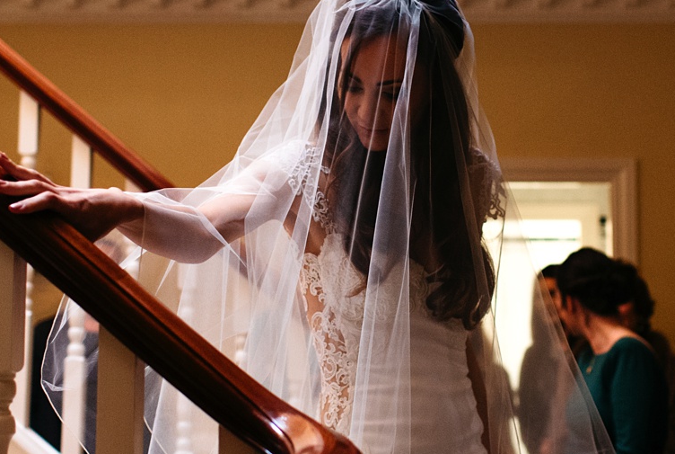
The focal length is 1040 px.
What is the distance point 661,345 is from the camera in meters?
3.71

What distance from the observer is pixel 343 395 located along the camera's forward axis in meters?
1.59

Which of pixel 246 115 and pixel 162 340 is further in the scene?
pixel 246 115

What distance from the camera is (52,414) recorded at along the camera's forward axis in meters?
3.95

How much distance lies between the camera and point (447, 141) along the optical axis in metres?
1.71

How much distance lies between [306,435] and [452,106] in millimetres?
764

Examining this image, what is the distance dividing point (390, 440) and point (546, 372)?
0.44 meters

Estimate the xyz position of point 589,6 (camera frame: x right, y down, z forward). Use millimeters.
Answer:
(1261, -1100, 5065)

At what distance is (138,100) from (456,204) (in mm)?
3928

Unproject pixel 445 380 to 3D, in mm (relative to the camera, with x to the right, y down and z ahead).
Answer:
(170, 238, 1632)

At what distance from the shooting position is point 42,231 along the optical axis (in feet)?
4.09

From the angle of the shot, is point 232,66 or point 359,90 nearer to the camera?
point 359,90

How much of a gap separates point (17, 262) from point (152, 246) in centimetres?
27

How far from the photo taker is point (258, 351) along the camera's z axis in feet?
5.42

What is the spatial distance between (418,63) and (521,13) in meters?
3.66

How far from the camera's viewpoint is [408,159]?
1.65 meters

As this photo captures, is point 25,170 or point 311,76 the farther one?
point 311,76

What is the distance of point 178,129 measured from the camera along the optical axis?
5.36m

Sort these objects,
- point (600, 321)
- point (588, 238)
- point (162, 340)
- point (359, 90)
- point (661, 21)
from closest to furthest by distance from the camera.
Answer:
point (162, 340) < point (359, 90) < point (600, 321) < point (661, 21) < point (588, 238)

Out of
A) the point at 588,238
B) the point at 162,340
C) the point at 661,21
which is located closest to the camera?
the point at 162,340

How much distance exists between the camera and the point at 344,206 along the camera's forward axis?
163 centimetres

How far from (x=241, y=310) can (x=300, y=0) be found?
3.72 meters

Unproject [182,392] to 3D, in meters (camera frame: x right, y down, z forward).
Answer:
(-0.17, 0.18, 1.17)
